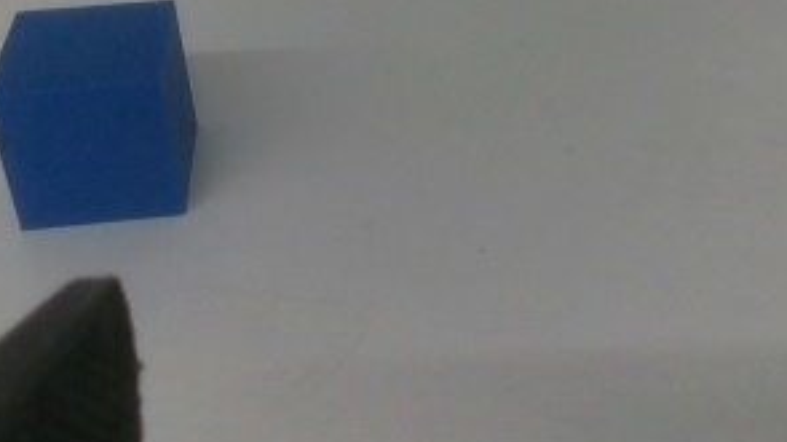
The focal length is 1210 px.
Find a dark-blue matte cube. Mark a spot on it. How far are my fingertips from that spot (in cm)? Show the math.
Where the fingertips would meet: pixel (506, 340), depth ≈ 11.9 cm
Dark-blue matte cube: pixel (89, 95), depth ≈ 36.1 cm
Forward = object depth - fingertip depth = 36.1 - 11.9 = 24.2 cm
Right of the fingertips ≈ -11.6 cm
Down from the fingertips ≈ -1.5 cm
Total distance = √(forward² + right² + down²) = √(24.2² + (-11.6)² + (-1.5)²) = 26.9 cm
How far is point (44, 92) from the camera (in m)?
0.360
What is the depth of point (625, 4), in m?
0.491
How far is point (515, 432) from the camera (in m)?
0.307
